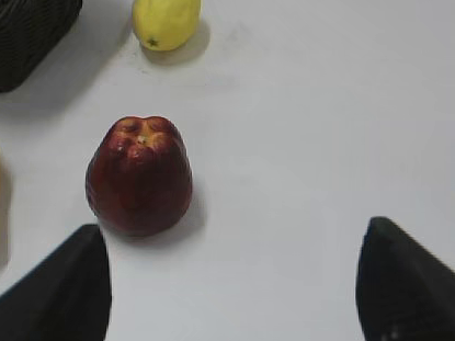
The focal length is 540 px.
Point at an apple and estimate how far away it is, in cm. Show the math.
Position in the image: (138, 173)
Opposite edges: (139, 117), (139, 236)
Size in pixels = 236 - 117 = 119 px
Physical size ≈ 7.9 cm
Distance = focal length * physical size / size in pixels = 540 * 7.9 / 119 = 35.8 cm
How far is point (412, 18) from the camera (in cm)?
54.2
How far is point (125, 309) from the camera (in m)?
0.345
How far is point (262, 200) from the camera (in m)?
0.400
